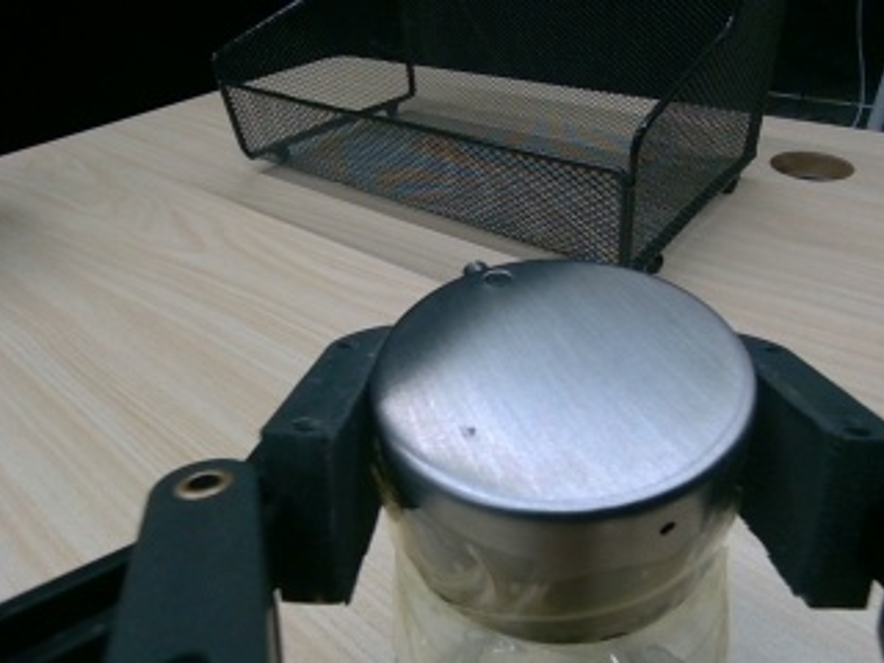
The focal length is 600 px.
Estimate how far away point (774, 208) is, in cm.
33.9
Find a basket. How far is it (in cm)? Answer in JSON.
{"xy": [545, 117], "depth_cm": 46.7}
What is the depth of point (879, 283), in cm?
27.5
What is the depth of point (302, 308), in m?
0.283
